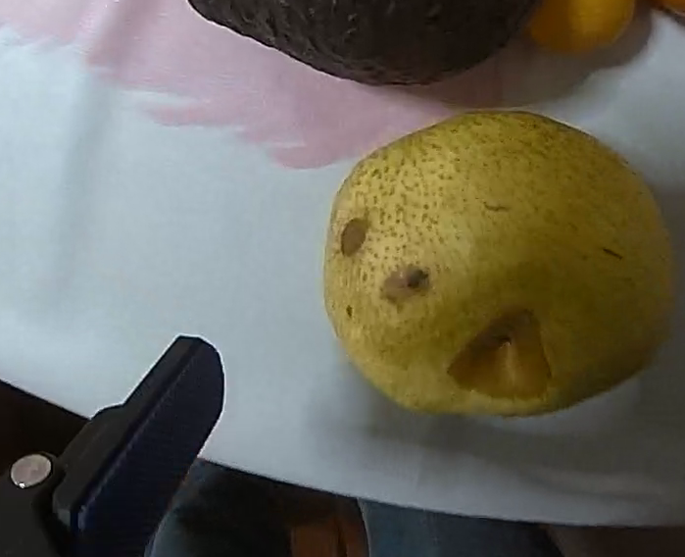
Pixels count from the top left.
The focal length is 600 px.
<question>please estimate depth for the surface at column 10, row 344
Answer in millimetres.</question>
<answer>182 millimeters</answer>
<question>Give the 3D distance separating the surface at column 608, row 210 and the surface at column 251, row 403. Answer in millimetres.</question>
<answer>119 millimeters</answer>
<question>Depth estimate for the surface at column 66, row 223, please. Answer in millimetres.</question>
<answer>167 millimeters</answer>
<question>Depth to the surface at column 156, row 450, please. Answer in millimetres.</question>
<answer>97 millimeters</answer>
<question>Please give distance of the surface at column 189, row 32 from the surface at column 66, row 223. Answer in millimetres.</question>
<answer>67 millimeters</answer>
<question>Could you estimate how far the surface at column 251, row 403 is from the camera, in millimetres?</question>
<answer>176 millimeters</answer>
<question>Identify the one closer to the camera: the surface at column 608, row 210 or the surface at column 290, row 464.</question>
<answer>The surface at column 608, row 210</answer>
